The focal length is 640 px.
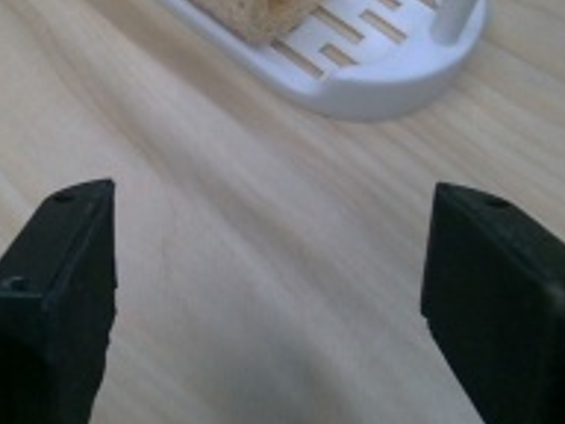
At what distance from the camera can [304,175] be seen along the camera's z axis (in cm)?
16.2

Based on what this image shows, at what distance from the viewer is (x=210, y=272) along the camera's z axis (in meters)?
0.147

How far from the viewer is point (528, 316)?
78 mm

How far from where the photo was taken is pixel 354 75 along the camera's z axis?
0.159 m

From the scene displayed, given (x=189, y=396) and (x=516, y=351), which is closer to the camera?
(x=516, y=351)

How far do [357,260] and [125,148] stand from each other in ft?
0.208

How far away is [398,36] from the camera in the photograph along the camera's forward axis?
0.183 m

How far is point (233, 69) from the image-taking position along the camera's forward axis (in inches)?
6.83

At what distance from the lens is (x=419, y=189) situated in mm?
164

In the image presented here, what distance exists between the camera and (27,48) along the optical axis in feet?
0.553

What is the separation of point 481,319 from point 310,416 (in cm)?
5.9

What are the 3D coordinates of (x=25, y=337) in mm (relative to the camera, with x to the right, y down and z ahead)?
(-27, 13, 66)

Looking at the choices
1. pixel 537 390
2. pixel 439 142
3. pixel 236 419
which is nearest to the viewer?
pixel 537 390

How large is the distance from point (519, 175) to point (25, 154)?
0.125 m

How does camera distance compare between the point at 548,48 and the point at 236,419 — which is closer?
the point at 236,419

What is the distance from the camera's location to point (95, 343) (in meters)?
0.084

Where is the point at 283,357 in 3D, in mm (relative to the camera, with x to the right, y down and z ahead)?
(0, 31, 141)

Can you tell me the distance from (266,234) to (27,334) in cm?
9.1

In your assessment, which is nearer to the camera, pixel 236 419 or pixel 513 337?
pixel 513 337

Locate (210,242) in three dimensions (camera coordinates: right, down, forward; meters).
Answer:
(-0.017, 0.007, 0.150)

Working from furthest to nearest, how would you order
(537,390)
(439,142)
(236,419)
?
1. (439,142)
2. (236,419)
3. (537,390)

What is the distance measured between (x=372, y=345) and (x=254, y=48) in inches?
3.26

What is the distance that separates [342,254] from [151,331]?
4.8 cm
